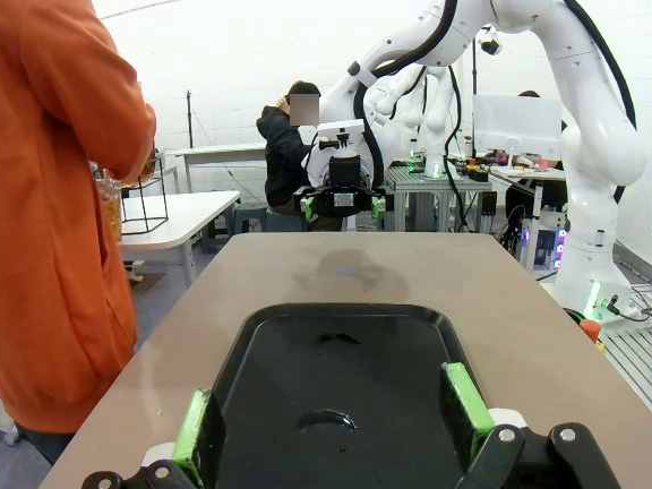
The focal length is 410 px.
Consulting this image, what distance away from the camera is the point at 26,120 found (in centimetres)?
33.8

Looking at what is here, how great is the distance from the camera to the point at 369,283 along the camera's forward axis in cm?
65.6

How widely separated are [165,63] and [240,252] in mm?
3795

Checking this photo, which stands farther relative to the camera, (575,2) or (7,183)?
(575,2)

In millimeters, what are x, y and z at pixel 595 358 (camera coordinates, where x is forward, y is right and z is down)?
(428, 346, 139)

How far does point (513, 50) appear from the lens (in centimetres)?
342.2

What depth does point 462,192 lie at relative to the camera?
2406 millimetres

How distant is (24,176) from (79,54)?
0.449 ft

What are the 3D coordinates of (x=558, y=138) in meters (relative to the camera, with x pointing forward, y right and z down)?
(2.119, 1.381, -0.655)

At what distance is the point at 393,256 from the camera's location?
77.6cm

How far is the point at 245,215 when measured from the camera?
3343 millimetres

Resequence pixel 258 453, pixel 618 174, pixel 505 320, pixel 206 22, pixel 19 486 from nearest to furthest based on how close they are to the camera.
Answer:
pixel 258 453 < pixel 505 320 < pixel 618 174 < pixel 19 486 < pixel 206 22

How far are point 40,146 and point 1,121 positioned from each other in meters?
0.056

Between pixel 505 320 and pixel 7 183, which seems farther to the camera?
pixel 505 320

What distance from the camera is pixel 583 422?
1.080 ft

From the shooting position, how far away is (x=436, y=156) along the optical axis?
2.439 metres

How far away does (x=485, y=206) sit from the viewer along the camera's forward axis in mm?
2508

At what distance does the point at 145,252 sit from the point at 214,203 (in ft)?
1.220

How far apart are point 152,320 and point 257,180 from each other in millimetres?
2015

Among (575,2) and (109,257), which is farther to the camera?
(575,2)

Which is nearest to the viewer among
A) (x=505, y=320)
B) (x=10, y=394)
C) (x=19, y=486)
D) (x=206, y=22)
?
(x=10, y=394)

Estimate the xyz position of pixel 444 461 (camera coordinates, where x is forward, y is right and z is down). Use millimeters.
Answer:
(306, 103, 185)

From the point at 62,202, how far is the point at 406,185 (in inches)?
82.46
